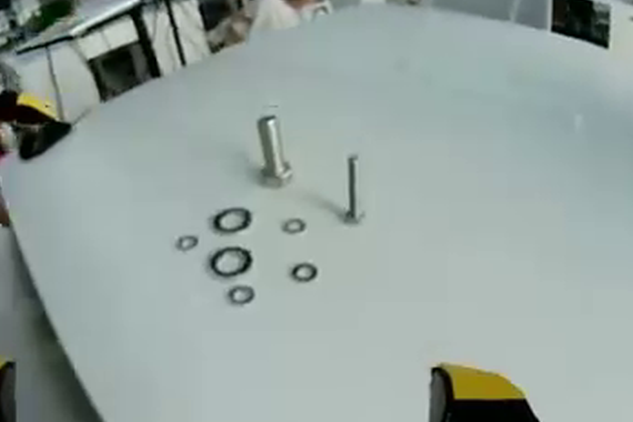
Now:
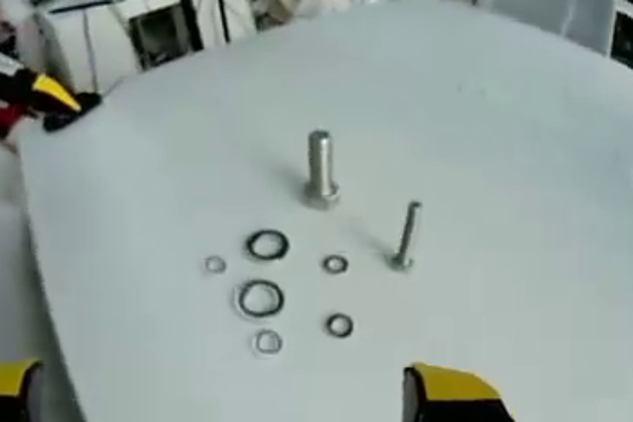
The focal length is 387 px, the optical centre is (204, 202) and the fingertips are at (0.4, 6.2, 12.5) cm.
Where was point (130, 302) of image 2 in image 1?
[114, 282]
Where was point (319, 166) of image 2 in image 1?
[270, 148]
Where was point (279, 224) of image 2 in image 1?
[241, 202]
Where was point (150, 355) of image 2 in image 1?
[136, 321]
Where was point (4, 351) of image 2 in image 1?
out of view
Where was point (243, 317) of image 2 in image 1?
[216, 278]
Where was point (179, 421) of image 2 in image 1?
[169, 370]
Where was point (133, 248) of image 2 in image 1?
[113, 238]
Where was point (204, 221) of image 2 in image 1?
[172, 207]
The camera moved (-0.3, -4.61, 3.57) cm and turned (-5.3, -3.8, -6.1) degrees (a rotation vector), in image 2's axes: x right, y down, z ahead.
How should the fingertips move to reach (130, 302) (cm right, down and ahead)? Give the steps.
Match in image 1: (114, 282)
Lens distortion: small
Without the rotation = (114, 282) rotated by (5.3, 3.8, 6.1) degrees = (136, 236)
Shift in y = 236 − 302 = -66 px
Pixels from centre = 236 − 202 = 34 px
Depth = (focal length × move down − pixels from centre × move ahead) ÷ shift = (387 × (-4.61) − 34 × 3.57) ÷ (-66) = (-1784.07 − 121.38) ÷ (-66) = -1905.45 ÷ (-66) = 28.9 cm
Right of the camera ≈ -5.7 cm
Down from the camera ≈ 7.7 cm
Offset = (right, down, depth) − fingertips = (-5.7, 7.7, 28.9) − (0.4, 6.2, 12.5) = (-6.1, 1.5, 16.4) cm
Between the fingers? no
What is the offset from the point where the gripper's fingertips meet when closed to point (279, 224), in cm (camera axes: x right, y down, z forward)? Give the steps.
Match in image 1: (241, 202)
Lens distortion: small
Without the rotation = (241, 202) rotated by (5.3, 3.8, 6.1) degrees = (269, 171)
Shift in y = 171 − 224 = -53 px
Pixels from centre = 171 − 202 = -31 px
Depth = (focal length × move down − pixels from centre × move ahead) ÷ shift = (387 × (-4.61) − (-31) × 3.57) ÷ (-53) = (-1784.07 − (-110.67)) ÷ (-53) = -1673.4 ÷ (-53) = 31.6 cm
Right of the camera = (x − centre x) × depth ÷ focal length = (279 − 204) × 31.6 ÷ 387 = 6.1 cm
Down from the camera = (y − centre y) × depth ÷ focal length = (224 − 202) × 31.6 ÷ 387 = 1.8 cm
Offset = (right, down, depth) − fingertips = (6.1, 1.8, 31.6) − (0.4, 6.2, 12.5) = (5.7, -4.4, 19.1) cm
Between the fingers? no
